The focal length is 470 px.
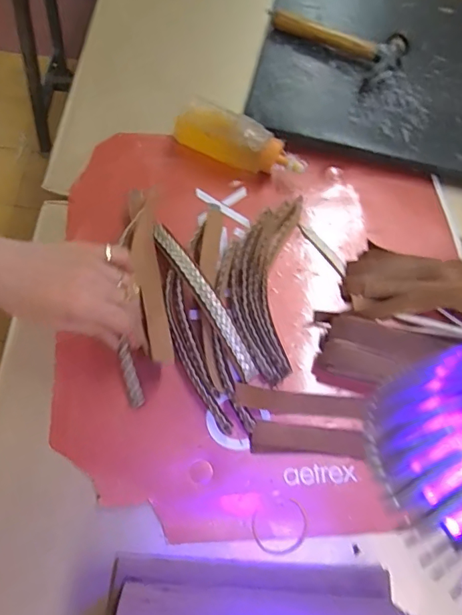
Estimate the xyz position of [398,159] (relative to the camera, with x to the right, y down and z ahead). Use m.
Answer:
(0.184, -0.163, 0.532)

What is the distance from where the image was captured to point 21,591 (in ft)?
1.12

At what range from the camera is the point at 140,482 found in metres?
0.38

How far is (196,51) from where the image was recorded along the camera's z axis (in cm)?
58.5

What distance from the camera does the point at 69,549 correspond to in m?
0.36

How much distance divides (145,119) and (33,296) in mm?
297

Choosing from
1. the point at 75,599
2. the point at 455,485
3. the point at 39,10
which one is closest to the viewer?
the point at 455,485

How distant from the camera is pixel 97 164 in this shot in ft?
1.66

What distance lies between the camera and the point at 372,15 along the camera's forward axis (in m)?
0.63

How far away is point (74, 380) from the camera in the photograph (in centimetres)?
40.1

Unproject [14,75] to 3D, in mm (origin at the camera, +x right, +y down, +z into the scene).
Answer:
(-742, -792, 1573)

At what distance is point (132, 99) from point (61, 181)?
0.463ft

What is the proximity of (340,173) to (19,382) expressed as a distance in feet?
1.30

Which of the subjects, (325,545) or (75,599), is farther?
(325,545)

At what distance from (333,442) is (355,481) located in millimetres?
35

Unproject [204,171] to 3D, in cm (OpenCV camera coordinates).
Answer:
(-3.0, -14.8, 51.6)

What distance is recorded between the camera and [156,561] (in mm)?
354

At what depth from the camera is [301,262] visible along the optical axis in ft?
1.58

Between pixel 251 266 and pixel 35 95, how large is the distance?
1.14 metres

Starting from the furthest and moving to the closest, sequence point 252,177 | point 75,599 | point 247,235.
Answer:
point 252,177
point 247,235
point 75,599

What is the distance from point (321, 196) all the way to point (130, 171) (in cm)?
21.1

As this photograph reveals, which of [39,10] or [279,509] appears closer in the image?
[279,509]
